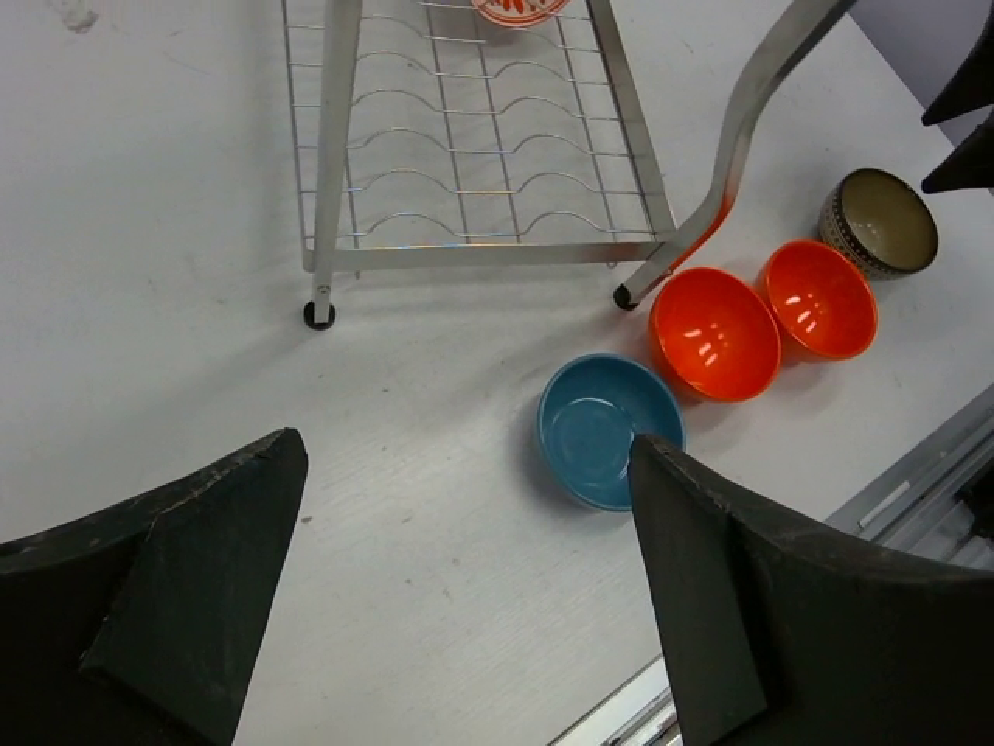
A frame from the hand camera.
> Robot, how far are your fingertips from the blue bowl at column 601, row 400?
~346 mm
